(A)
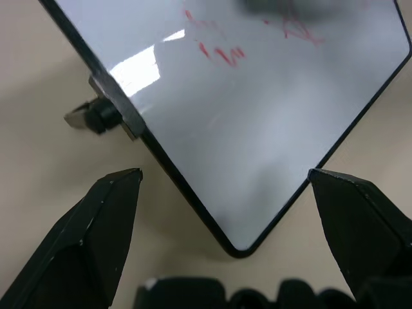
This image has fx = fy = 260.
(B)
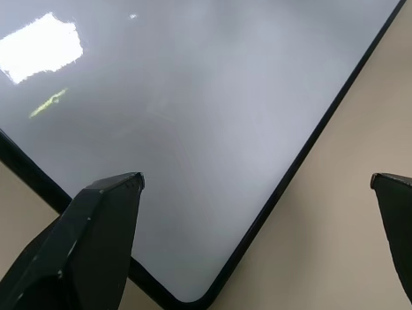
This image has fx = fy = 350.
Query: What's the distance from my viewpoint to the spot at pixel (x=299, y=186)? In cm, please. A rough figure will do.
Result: 15
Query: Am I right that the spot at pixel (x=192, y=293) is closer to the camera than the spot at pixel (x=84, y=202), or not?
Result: nope
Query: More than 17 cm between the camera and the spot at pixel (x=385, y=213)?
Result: nope
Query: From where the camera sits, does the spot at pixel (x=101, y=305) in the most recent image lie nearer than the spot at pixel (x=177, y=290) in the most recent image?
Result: yep
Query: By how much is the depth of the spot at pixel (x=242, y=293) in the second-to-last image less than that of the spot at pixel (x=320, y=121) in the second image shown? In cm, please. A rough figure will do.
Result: 11
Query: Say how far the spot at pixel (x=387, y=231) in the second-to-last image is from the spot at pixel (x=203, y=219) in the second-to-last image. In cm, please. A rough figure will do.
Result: 7
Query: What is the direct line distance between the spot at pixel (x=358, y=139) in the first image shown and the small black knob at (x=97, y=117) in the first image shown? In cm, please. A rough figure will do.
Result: 17
